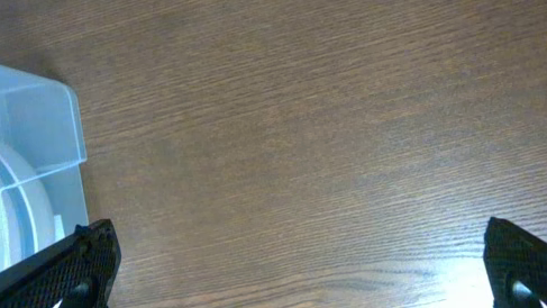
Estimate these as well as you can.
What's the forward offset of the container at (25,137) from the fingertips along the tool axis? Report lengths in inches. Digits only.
8.3
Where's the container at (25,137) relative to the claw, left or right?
left
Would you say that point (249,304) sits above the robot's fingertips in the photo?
no
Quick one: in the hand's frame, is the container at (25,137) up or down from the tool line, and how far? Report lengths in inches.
down 3.5
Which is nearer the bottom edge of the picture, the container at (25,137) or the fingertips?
the fingertips
